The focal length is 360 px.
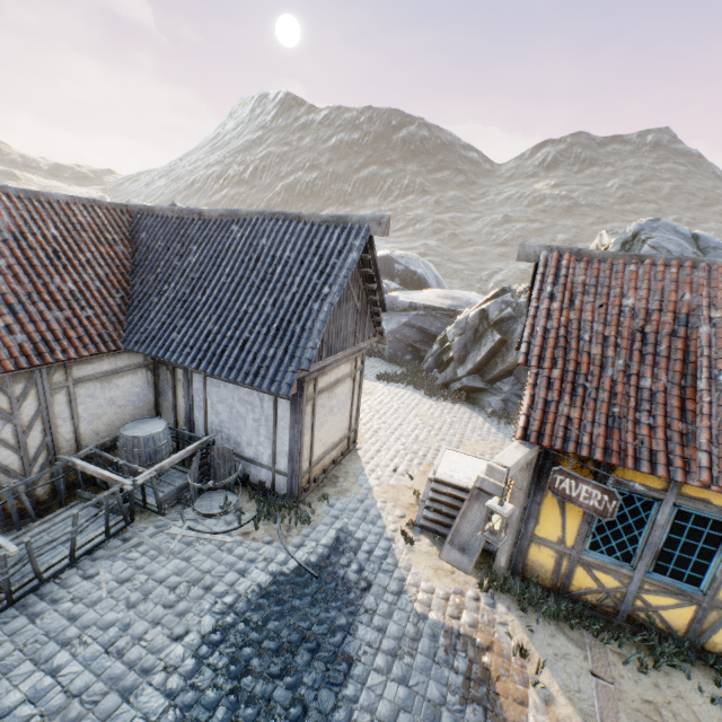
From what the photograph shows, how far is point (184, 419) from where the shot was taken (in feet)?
29.1

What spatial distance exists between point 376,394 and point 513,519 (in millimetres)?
8765

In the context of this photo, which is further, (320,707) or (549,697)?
(549,697)

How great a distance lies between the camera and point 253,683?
4656 millimetres

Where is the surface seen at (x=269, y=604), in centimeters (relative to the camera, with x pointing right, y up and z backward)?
(-145, -383, -569)

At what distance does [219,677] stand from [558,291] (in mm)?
7734

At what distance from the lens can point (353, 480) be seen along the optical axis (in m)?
8.97

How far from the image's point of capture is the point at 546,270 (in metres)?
6.70

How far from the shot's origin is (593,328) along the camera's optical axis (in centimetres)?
600

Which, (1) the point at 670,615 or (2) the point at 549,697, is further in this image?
(1) the point at 670,615

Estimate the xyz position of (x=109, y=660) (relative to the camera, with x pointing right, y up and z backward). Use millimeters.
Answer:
(-3300, -3938, -4746)

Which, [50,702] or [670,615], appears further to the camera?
[670,615]

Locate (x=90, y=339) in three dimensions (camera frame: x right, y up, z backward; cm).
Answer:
(-550, 45, -735)

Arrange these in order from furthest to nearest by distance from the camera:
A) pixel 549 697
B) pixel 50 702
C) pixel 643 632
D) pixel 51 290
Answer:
pixel 51 290 → pixel 643 632 → pixel 549 697 → pixel 50 702

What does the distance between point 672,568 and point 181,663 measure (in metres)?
7.14

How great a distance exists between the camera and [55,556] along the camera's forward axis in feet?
19.7

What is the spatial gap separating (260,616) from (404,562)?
2.65 meters

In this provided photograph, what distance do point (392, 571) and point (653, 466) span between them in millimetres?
4444

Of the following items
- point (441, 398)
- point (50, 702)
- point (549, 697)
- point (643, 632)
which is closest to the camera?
point (50, 702)

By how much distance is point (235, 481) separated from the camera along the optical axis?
317 inches

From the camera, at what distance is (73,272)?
26.0 ft

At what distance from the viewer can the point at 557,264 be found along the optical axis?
668 cm

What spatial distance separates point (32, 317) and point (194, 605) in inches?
233
